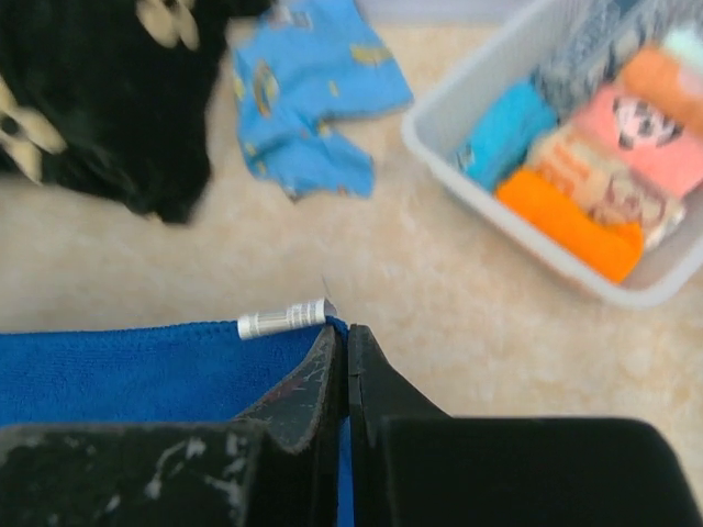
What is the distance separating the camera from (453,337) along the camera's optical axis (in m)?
0.452

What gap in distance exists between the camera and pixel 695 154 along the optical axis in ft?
1.362

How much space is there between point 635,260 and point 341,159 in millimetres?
307

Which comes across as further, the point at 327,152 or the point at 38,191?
the point at 38,191

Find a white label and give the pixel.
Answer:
[281, 320]

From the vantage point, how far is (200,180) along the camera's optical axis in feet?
1.790

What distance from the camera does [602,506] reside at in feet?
0.098

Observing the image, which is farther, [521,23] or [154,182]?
[154,182]

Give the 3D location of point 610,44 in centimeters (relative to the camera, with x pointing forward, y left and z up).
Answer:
(43.0, -23.9, 20.2)

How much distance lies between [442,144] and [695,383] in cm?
31.7

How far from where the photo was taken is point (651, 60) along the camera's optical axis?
0.445m

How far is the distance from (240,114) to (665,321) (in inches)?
19.84

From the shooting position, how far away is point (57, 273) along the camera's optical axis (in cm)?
53.5

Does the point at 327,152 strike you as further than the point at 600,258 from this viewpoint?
Yes

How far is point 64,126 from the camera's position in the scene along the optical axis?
47.5 cm

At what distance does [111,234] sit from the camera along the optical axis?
547 mm

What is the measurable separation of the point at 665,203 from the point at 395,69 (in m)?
0.339

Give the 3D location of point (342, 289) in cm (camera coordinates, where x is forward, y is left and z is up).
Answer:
(48.6, 0.9, -2.6)
